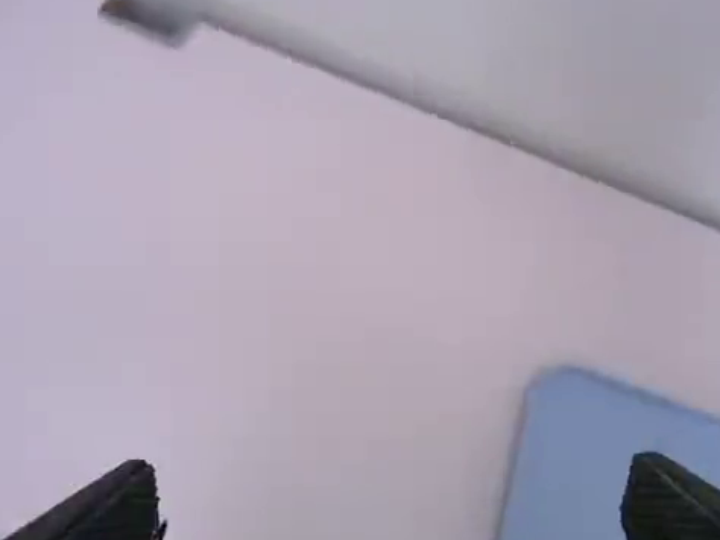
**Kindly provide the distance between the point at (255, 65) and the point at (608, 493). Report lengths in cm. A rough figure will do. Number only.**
40

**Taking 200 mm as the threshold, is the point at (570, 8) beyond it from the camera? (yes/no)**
Yes

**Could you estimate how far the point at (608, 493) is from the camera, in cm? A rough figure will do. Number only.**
39

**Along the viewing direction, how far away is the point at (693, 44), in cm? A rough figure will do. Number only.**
37

